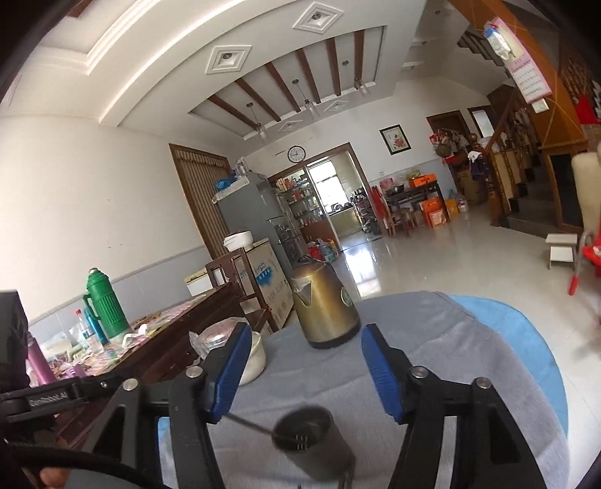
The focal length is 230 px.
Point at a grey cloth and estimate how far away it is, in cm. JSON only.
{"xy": [437, 333], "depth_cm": 41.7}
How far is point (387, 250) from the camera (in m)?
3.352
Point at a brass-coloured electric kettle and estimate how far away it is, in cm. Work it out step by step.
Position in the image: (328, 316)
Endpoints: (300, 259), (340, 343)
Size in pixels = √((340 - 300)² + (343 - 259)²) = 93 px
Real size ≈ 23.7 cm
Depth = focal length · real size / size in pixels = 230 · 23.7 / 93 = 58.6 cm
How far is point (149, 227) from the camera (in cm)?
176.7
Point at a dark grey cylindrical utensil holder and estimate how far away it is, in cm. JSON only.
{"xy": [326, 457], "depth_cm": 20.6}
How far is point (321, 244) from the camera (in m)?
4.255
